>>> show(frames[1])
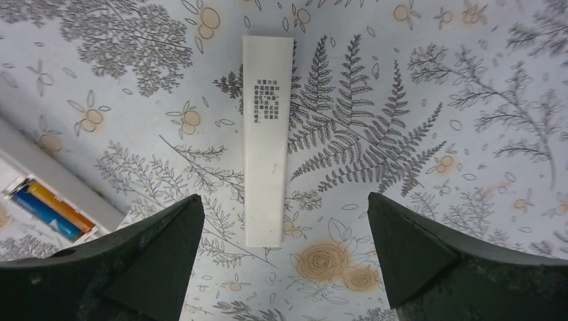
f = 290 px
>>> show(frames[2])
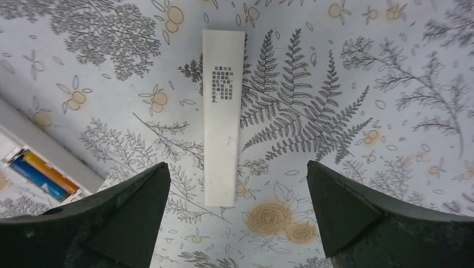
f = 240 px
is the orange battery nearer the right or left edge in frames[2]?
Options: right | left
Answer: left
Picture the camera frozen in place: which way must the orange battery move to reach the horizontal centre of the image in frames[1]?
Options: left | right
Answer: right
